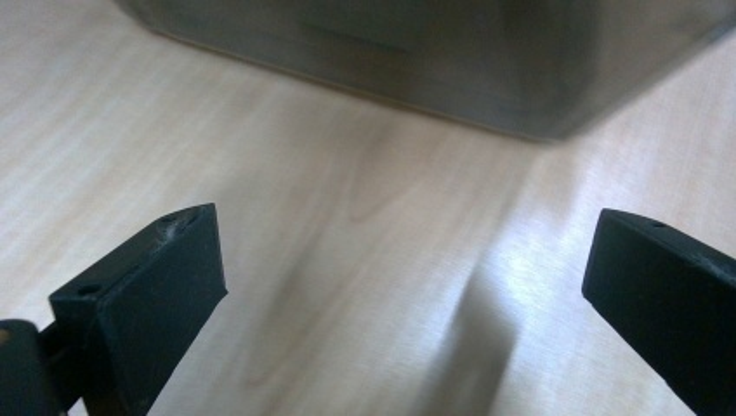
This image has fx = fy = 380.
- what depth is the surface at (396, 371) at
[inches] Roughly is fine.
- It's about 4 inches away.
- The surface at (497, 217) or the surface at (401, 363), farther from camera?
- The surface at (497, 217), it's more distant.
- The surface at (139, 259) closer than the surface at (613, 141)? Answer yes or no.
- yes
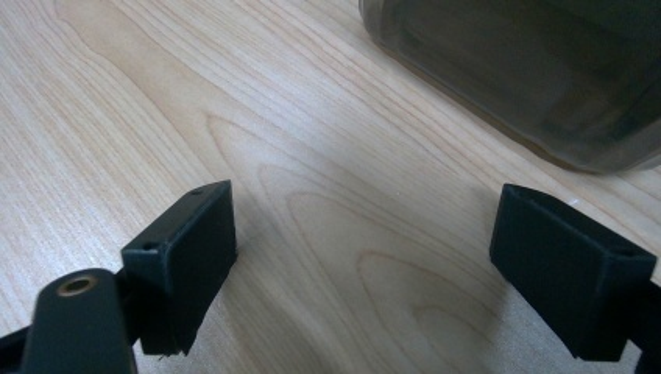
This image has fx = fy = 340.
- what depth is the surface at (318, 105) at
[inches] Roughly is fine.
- It's about 5 inches away.
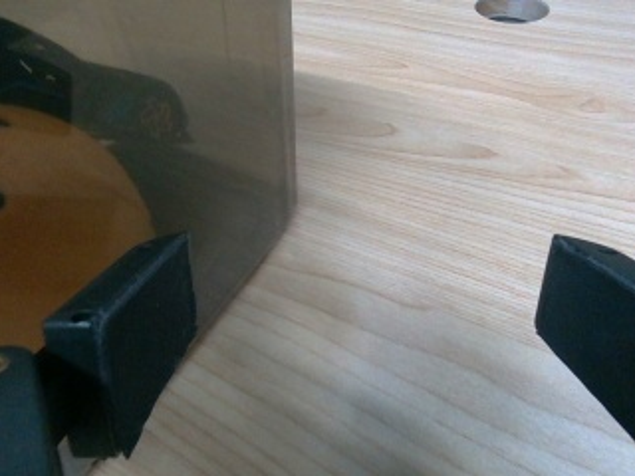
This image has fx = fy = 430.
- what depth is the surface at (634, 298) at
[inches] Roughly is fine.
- It's about 3 inches away.
